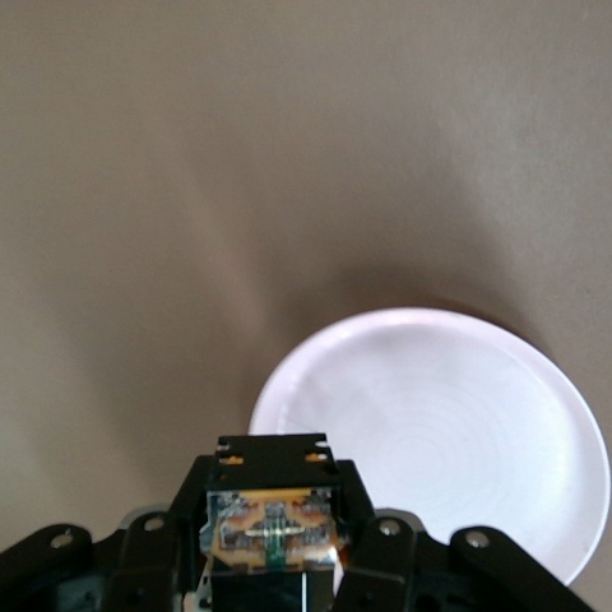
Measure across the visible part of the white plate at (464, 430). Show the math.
Actual size ≈ 17.2 cm
Opposite edges: (301, 344), (607, 507)
Apparent size = √((607 − 301)² + (507 − 344)²) = 347 px
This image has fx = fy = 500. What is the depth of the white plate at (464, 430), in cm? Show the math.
Distance = focal length × actual size ÷ apparent size = 500 × 17.2 ÷ 347 = 24.8 cm
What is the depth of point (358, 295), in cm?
26.6
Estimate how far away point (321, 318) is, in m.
0.273
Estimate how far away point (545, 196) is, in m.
0.234
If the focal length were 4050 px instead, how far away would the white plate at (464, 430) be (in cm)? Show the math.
Distance = focal length × actual size ÷ apparent size = 4050 × 17.2 ÷ 347 = 200.7 cm
